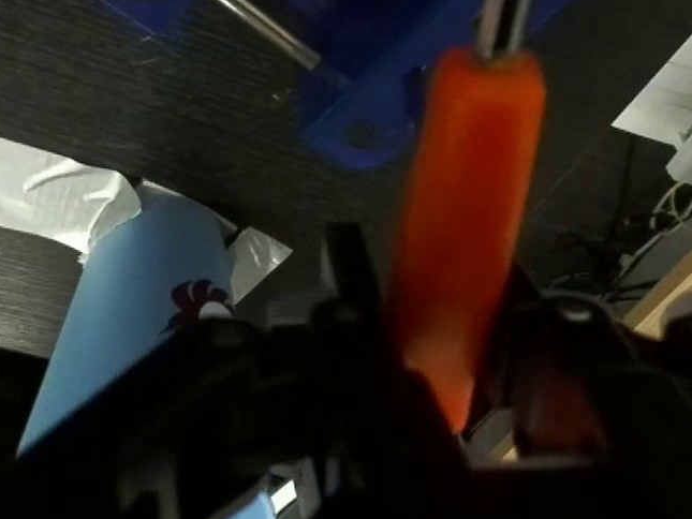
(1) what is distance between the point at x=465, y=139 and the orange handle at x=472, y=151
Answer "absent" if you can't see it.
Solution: 0.002 m.
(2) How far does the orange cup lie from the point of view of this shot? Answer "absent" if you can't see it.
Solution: absent
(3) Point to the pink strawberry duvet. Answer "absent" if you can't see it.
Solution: absent
